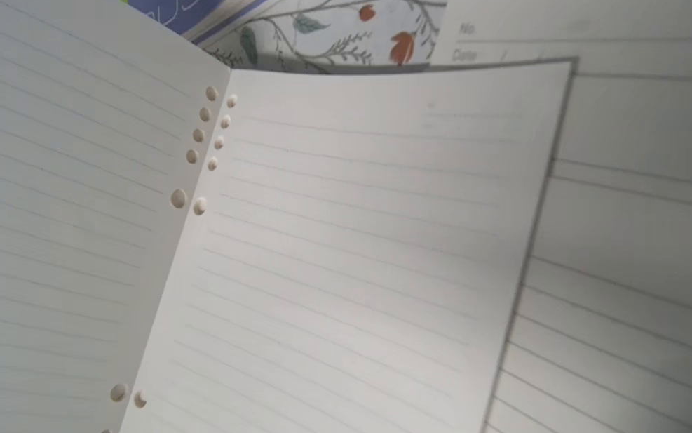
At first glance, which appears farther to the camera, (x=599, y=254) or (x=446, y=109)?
(x=446, y=109)

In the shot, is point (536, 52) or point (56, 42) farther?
point (56, 42)

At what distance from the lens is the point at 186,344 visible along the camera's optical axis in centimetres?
20.5

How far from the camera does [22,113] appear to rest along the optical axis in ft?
0.584

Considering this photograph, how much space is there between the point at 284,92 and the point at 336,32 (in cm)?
3.3

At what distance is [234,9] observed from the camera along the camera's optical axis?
0.252 meters

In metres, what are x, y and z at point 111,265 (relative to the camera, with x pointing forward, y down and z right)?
(0.192, 0.020, -0.099)

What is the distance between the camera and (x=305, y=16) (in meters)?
0.229

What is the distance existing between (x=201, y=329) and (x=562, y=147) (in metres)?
0.156

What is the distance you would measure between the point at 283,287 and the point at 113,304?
0.074 metres

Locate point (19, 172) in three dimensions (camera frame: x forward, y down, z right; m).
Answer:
(0.175, -0.015, -0.124)

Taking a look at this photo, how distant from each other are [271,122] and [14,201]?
0.106 metres

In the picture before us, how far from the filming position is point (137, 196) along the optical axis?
202mm

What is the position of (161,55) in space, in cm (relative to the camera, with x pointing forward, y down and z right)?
(20.6, -6.3, -8.0)

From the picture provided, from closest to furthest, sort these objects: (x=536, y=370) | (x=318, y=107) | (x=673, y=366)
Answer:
(x=673, y=366), (x=536, y=370), (x=318, y=107)

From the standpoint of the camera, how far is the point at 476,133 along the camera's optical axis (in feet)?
0.521

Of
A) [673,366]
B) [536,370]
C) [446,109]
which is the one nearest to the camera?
[673,366]

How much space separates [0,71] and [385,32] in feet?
0.479

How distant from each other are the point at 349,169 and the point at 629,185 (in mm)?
95

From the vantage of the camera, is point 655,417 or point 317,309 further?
point 317,309

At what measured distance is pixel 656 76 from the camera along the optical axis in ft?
0.427

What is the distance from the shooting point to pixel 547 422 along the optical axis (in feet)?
0.444

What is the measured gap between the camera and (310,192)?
0.647 ft
